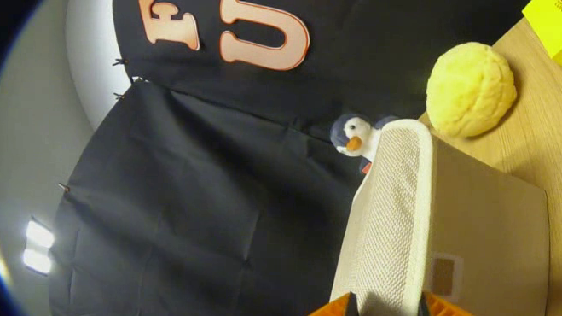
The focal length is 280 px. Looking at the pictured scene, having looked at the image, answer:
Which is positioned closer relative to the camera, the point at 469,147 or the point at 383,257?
the point at 383,257

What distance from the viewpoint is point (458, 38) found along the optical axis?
1.550 feet

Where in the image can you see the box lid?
(389, 245)

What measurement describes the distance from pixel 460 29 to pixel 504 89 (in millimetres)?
283

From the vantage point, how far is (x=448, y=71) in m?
0.32

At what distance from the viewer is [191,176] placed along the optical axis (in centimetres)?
105.6

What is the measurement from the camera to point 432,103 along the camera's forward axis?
1.201 ft

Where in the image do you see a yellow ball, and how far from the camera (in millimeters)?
(469, 89), 296 millimeters

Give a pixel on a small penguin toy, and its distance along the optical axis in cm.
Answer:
(356,137), 51.1 cm

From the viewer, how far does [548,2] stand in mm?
194

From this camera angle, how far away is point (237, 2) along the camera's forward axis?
662 millimetres

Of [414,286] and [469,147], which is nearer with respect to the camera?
[414,286]

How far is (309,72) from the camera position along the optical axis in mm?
788

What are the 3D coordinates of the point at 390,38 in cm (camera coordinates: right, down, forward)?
(22.8, -32.8, 56.8)

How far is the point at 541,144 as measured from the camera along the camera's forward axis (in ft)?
0.73

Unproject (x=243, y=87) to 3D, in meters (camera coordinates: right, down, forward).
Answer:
(-0.149, -0.285, 0.983)

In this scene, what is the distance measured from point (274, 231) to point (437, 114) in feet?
2.48

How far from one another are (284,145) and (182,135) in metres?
0.45

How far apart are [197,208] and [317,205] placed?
454mm
